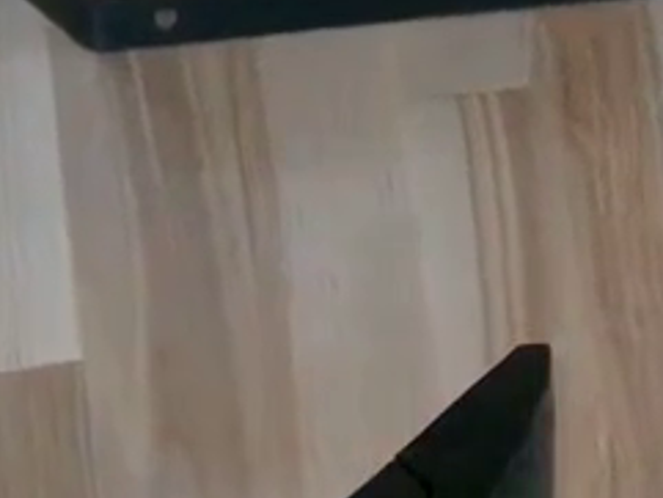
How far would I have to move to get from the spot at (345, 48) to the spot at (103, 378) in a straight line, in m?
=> ~0.11 metres
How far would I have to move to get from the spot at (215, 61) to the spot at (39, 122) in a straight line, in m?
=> ~0.05 metres
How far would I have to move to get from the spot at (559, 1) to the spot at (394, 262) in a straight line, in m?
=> ~0.09 metres
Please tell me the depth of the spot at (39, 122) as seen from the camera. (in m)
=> ~0.26 metres
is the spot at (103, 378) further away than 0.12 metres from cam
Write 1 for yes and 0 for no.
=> 1
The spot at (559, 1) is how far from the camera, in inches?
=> ~10 inches
